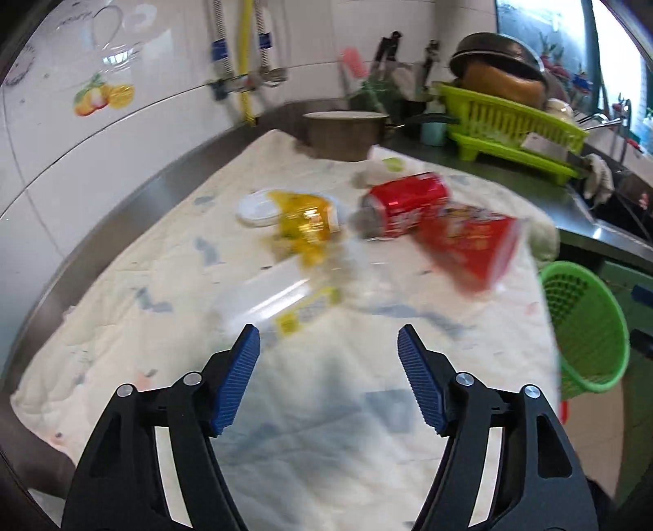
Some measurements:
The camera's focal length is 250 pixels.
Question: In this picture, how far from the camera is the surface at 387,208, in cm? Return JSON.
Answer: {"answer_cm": 26.8}

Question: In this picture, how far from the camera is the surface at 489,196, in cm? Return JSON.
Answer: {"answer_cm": 35.8}

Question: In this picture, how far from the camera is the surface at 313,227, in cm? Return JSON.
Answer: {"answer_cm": 23.4}

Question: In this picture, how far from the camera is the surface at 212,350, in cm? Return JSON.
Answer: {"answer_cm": 21.5}

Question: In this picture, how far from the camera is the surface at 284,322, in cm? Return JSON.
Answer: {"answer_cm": 20.4}

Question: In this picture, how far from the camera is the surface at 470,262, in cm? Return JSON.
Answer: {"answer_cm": 22.0}

